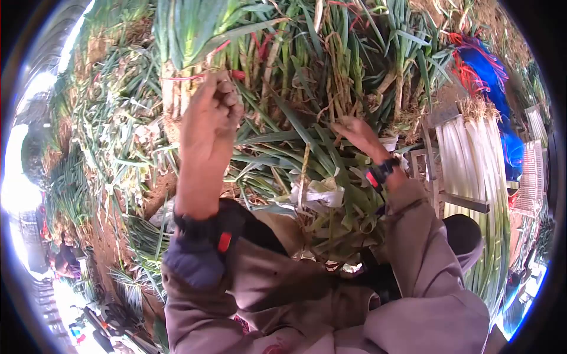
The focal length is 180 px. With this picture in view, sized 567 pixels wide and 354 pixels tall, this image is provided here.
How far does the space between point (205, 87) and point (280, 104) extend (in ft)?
1.512

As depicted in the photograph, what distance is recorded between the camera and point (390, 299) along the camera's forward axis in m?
0.312

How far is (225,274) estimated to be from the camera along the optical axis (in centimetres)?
26.2

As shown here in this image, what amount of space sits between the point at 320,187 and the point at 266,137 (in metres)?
0.246

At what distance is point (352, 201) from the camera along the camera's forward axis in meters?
0.497

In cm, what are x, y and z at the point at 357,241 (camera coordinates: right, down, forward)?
(23.2, 20.4, 50.5)

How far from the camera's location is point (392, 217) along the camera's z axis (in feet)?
1.053

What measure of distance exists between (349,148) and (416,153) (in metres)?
0.363

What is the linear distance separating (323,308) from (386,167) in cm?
34.1

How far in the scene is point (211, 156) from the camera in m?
0.212

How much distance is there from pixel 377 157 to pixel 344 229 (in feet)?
0.741

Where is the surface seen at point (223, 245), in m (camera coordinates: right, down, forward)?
(-0.085, 0.099, 0.238)

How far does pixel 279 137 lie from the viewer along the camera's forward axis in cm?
61.0

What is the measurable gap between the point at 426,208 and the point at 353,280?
23.8 centimetres

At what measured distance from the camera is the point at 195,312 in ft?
0.632

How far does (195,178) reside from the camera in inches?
8.11

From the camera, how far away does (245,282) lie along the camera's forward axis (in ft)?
1.040

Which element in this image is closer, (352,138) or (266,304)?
(266,304)

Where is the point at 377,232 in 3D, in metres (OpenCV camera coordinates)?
(0.302, 0.180, 0.507)
